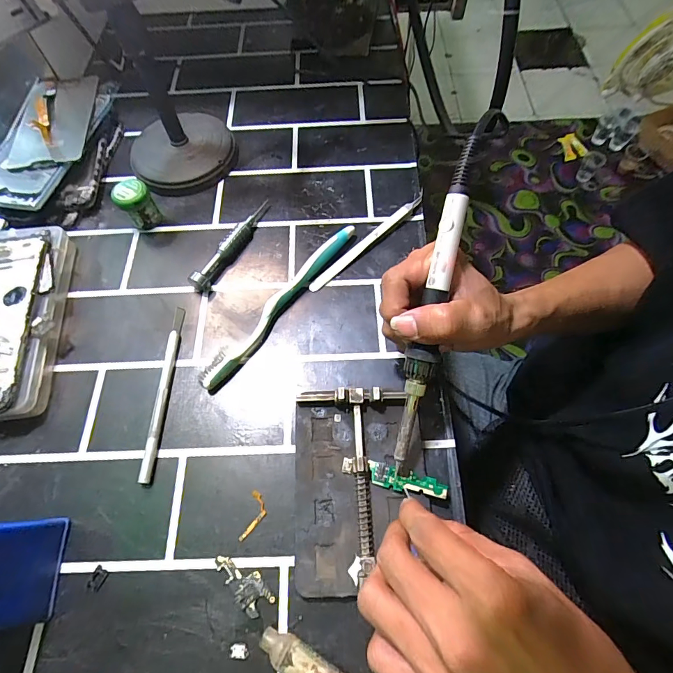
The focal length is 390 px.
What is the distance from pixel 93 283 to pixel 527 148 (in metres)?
1.612

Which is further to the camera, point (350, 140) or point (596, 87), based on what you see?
point (596, 87)

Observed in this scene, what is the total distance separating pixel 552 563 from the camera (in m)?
0.358

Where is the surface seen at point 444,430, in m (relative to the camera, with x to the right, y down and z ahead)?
(0.079, 0.068, 0.287)

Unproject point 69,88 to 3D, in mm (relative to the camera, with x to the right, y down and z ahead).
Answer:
(-294, -272, 432)

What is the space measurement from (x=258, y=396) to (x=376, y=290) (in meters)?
0.136

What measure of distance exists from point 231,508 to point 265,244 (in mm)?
225

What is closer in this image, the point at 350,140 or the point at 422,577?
the point at 422,577

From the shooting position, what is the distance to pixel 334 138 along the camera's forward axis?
42.9 cm

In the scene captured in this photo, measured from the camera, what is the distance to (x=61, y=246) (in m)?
0.345

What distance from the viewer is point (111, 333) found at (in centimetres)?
33.1

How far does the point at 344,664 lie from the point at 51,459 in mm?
243

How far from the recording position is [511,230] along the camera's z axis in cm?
134.4

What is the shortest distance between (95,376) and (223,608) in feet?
0.647

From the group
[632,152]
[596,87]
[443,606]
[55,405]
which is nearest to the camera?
[443,606]

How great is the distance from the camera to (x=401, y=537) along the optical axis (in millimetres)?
207

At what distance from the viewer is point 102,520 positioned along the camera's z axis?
0.877ft

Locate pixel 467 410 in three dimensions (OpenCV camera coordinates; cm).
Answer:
(17.4, 9.9, 52.3)

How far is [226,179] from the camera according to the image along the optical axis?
405 mm

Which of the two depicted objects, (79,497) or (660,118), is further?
(660,118)

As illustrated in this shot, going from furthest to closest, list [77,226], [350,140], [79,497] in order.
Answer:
[350,140] → [77,226] → [79,497]

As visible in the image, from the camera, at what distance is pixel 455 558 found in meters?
0.179
